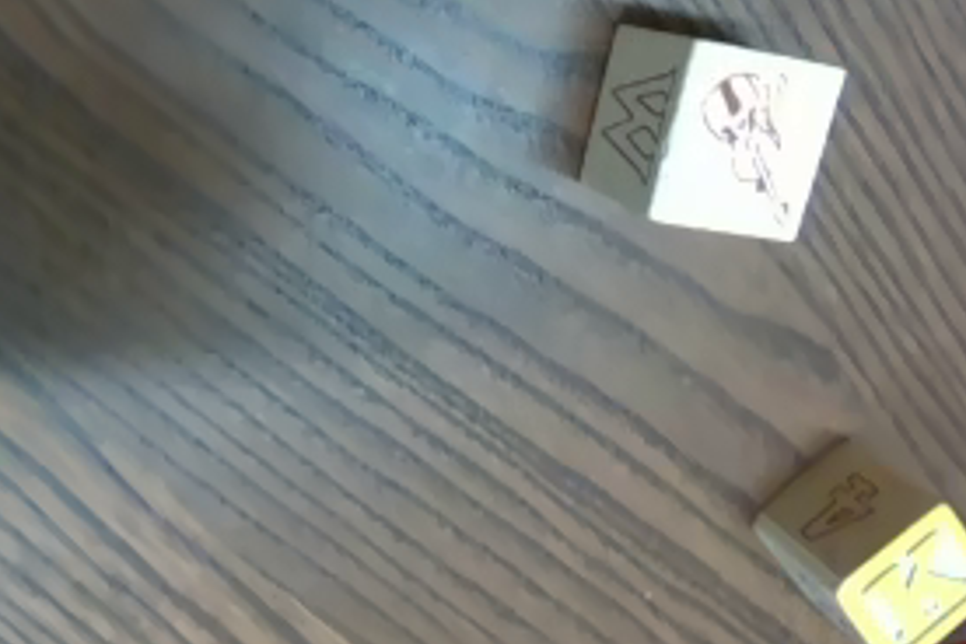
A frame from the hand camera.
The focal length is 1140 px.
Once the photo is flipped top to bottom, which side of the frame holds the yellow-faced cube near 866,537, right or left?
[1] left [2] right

2

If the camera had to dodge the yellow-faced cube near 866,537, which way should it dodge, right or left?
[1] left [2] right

1

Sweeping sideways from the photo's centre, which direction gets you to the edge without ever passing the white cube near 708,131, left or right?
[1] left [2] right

1

